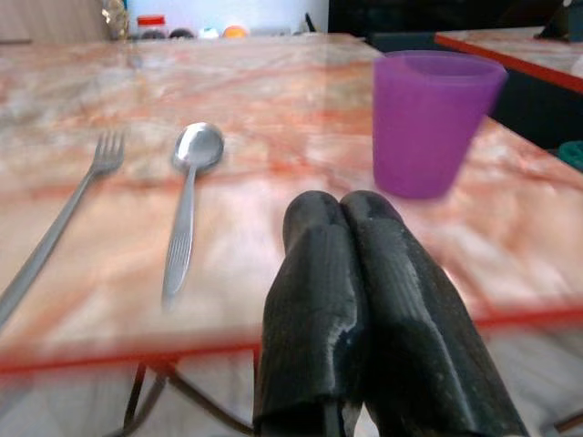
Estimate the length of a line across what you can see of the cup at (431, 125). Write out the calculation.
Real size: about 6.2 cm
Edges: (373, 125), (479, 125)
Apparent size = 479 - 373 = 106 px
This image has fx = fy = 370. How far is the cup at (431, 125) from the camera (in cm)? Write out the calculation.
Distance from the camera = focal length * real size / apparent size = 370 * 6.2 / 106 = 21.6 cm
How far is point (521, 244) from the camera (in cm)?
19.9
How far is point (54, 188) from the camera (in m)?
0.26
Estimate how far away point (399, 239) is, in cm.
7.1
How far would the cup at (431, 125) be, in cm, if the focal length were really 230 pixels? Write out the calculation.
Distance from the camera = focal length * real size / apparent size = 230 * 6.2 / 106 = 13.5 cm
